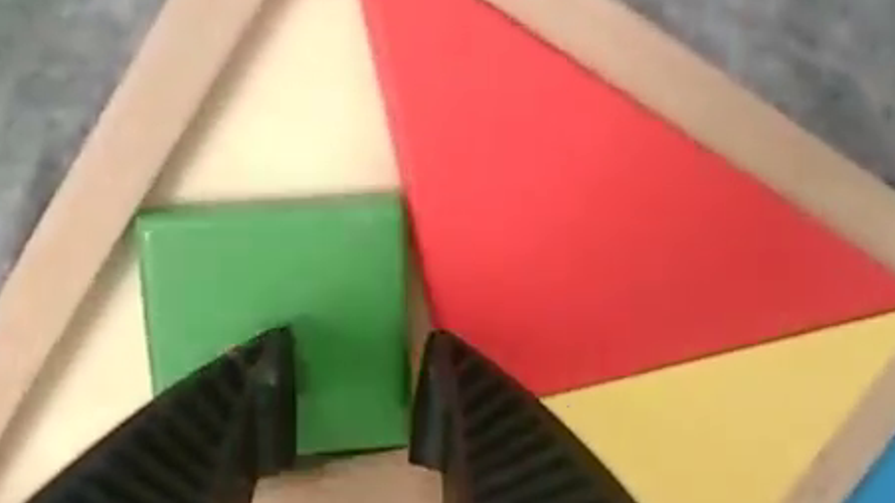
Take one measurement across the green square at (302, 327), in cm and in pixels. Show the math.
True size ≈ 3.6 cm
Edge pixels: (146, 337), (406, 321)
Apparent size = √((406 − 146)² + (337 − 321)²) = 260 px
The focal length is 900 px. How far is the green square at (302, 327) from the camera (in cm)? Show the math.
Depth = focal length × true size ÷ apparent size = 900 × 3.6 ÷ 260 = 12.5 cm
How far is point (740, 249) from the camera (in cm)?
12.5
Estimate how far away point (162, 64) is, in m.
0.118
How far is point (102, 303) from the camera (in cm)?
12.8
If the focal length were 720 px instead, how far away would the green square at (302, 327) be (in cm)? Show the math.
Depth = focal length × true size ÷ apparent size = 720 × 3.6 ÷ 260 = 10.0 cm
